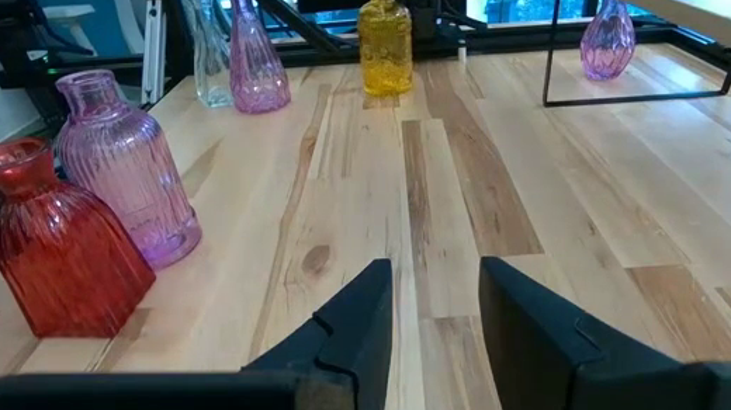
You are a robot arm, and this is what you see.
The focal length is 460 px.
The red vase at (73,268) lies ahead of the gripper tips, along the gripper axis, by 123 millimeters.
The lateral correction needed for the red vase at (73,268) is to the left.
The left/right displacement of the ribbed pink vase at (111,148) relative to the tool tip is 181 millimeters left.
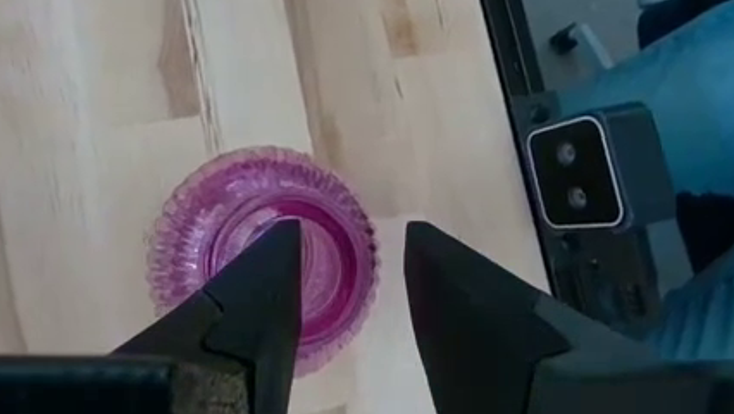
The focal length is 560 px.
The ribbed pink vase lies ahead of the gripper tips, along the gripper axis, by 34 millimeters.
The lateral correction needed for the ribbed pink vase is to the left.
